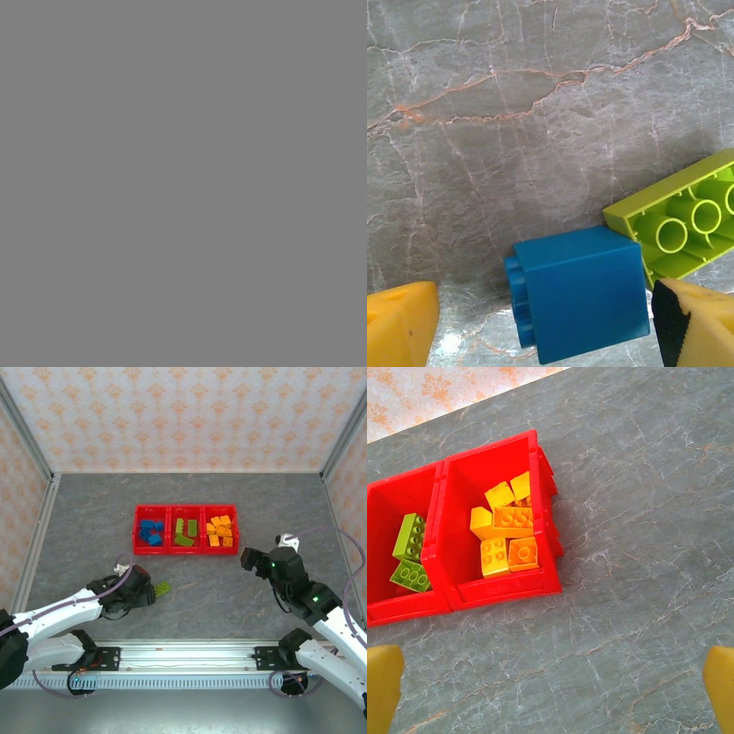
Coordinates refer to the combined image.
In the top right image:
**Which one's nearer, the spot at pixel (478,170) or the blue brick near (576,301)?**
The blue brick near (576,301)

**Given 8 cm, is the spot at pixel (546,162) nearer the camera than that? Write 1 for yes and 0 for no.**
0

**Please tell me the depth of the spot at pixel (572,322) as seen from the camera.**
9.3 cm

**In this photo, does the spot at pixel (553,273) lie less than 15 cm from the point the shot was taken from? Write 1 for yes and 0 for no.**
1

